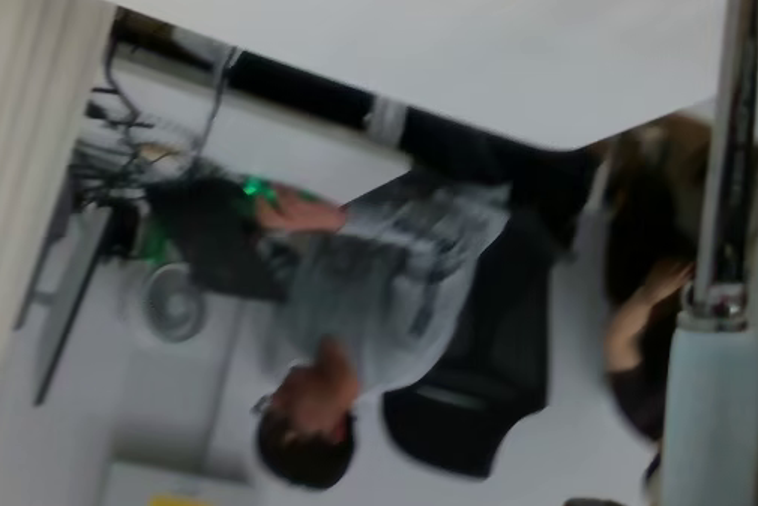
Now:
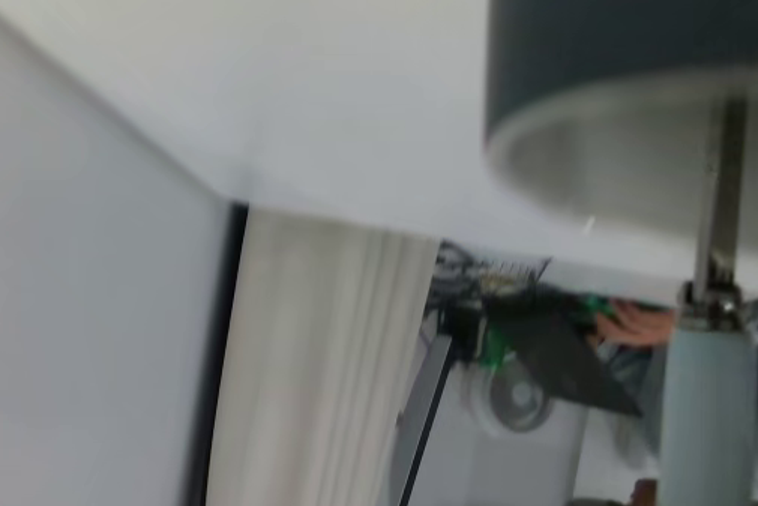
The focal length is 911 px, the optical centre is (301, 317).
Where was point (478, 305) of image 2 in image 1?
[139, 195]
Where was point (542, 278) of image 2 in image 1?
[205, 150]
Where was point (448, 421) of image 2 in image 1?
[103, 331]
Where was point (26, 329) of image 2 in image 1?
out of view
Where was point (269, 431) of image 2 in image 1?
out of view
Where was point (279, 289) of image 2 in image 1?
out of view
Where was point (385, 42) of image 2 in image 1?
out of view
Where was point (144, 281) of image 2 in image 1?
out of view
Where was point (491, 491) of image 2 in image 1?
[142, 402]
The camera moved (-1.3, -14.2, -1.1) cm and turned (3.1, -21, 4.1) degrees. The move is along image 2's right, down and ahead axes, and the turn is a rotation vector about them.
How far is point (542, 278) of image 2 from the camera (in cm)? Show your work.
Match in image 1: (205, 150)
Lens distortion: small
Without the rotation = (205, 150) rotated by (-3.1, 21, -4.1) degrees = (534, 192)
Disparity in y = 192 − 278 = -86 px
Pixels from centre = 192 − 317 = -125 px
Depth = (focal length × move down − pixels from centre × move ahead) / disparity = (911 × (-14.2) − (-125) × (-1.1)) / (-86) = (-12936.2 − 137.5) / (-86) = -13073.7 / (-86) = 152.0 cm
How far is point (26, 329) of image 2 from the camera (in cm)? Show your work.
Match in image 1: out of view, so can't triangulate
Depth ≈ 45.0 cm
